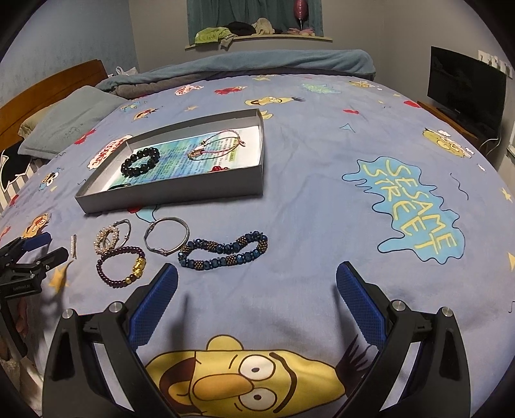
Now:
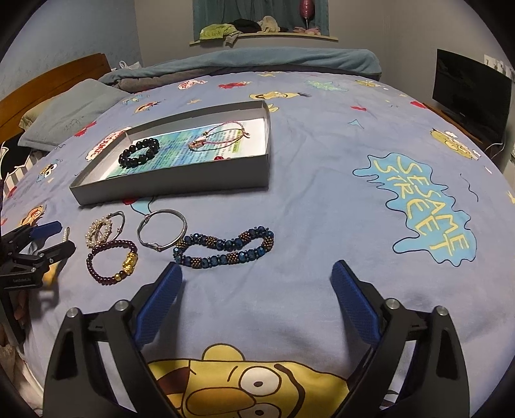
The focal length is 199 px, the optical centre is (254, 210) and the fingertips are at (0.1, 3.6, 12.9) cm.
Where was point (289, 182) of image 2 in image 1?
[282, 189]
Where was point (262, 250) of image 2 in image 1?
[257, 253]
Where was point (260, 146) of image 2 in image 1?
[254, 155]
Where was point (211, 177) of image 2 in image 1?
[210, 186]
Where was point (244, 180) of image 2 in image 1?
[240, 188]
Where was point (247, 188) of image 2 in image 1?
[243, 196]
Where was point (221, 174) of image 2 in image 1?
[219, 183]
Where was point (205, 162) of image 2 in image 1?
[204, 171]
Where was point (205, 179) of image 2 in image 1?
[204, 188]
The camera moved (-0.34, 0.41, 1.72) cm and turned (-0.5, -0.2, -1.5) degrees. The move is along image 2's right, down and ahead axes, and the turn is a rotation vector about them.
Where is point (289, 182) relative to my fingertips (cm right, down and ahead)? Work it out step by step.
Match in image 1: (282, 189)
Lens distortion: small
Corrected for the turn = (282, 189) rotated by (0.5, 0.2, 1.5) degrees = (283, 188)
Parallax in x = 283 − 289 = -6 px, too small to triangulate
Depth by eye ≈ 18.9 cm
Right of the camera = (x − centre x) × depth / focal length = (289 − 254) × 18.9 / 199 = 3.3 cm
Down from the camera = (y − centre y) × depth / focal length = (182 − 210) × 18.9 / 199 = -2.7 cm
Offset = (right, down, depth) − fingertips = (3.3, -2.7, 18.9) − (0.1, 3.6, 12.9) = (3.2, -6.3, 6.0) cm
Would the fingertips close on that exact spot? no
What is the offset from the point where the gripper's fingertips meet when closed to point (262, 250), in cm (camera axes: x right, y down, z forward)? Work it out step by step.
Match in image 1: (257, 253)
Lens distortion: small
Corrected for the turn = (257, 253) rotated by (0.5, 0.2, 1.5) degrees = (257, 251)
Parallax in x = 257 − 262 = -5 px, too small to triangulate
Depth by eye ≈ 13.7 cm
Right of the camera = (x − centre x) × depth / focal length = (262 − 254) × 13.7 / 199 = 0.6 cm
Down from the camera = (y − centre y) × depth / focal length = (250 − 210) × 13.7 / 199 = 2.8 cm
Offset = (right, down, depth) − fingertips = (0.6, 2.8, 13.7) − (0.1, 3.6, 12.9) = (0.5, -0.8, 0.8) cm
Would the fingertips close on that exact spot? maybe
